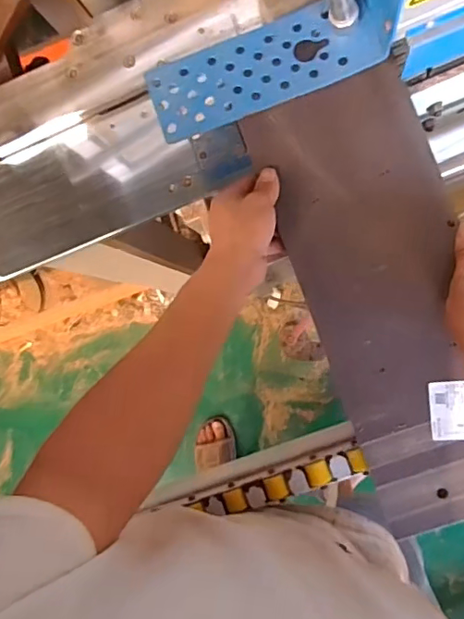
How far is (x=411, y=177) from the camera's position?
1.772ft

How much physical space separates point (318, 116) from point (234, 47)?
0.355ft

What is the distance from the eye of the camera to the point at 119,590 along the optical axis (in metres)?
0.33

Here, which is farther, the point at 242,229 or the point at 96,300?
the point at 96,300

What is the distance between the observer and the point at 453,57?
1.780 feet

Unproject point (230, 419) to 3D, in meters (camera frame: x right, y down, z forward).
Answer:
(-0.003, 0.309, 1.453)

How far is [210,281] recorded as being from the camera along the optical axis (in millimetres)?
486

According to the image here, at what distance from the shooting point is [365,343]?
0.54 metres

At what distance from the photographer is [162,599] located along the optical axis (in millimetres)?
327

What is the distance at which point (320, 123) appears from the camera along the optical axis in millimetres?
553

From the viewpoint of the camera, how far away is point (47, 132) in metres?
0.65

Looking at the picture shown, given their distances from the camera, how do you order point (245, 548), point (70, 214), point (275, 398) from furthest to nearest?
point (275, 398)
point (70, 214)
point (245, 548)

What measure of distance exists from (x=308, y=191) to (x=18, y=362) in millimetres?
1268

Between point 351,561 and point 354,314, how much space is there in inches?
9.53

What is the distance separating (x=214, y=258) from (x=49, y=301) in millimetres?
1226

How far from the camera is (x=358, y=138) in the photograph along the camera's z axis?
54.9 cm

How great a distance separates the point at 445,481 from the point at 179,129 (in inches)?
17.72

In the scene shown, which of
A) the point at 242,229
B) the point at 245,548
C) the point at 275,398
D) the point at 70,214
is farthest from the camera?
the point at 275,398

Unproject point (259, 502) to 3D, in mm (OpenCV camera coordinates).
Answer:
(31, 218, 579)

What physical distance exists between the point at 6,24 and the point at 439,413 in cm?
68.7

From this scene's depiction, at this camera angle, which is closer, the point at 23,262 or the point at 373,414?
the point at 373,414

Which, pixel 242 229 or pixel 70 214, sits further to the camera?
pixel 70 214

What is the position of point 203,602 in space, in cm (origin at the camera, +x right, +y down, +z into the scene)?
(-1.8, 19.0, 33.3)
